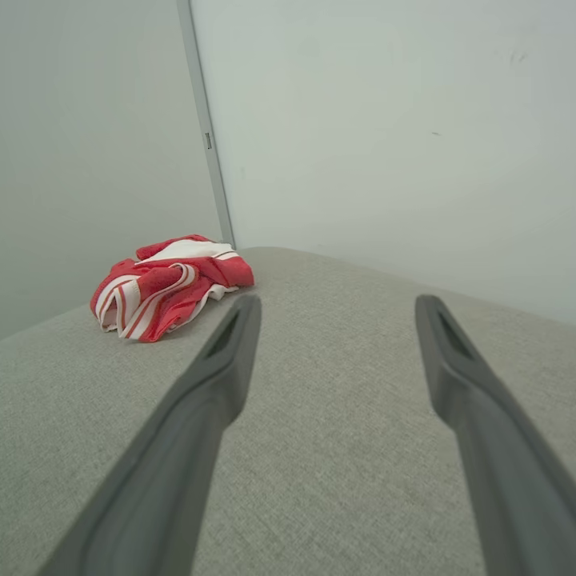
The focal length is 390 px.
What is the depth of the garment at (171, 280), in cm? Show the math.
Actual size ≈ 16.6 cm
Endpoints: (100, 322), (230, 246)
Size in pixels = √((230 - 100)² + (322 - 246)²) = 151 px
Depth = focal length × actual size / size in pixels = 390 × 16.6 / 151 = 42.9 cm
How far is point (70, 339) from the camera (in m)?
0.417
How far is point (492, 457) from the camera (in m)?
0.065
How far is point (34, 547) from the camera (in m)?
0.216
